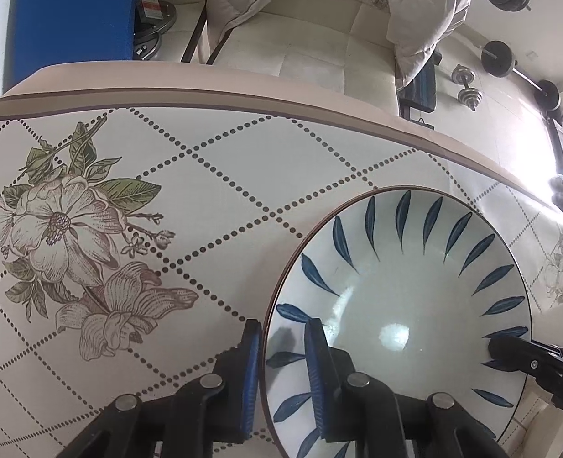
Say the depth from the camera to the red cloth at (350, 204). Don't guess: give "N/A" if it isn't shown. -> N/A
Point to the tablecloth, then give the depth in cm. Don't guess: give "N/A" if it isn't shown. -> (234, 171), 15.7 cm
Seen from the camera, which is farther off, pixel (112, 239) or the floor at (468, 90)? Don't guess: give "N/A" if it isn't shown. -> The floor at (468, 90) sits farther back.
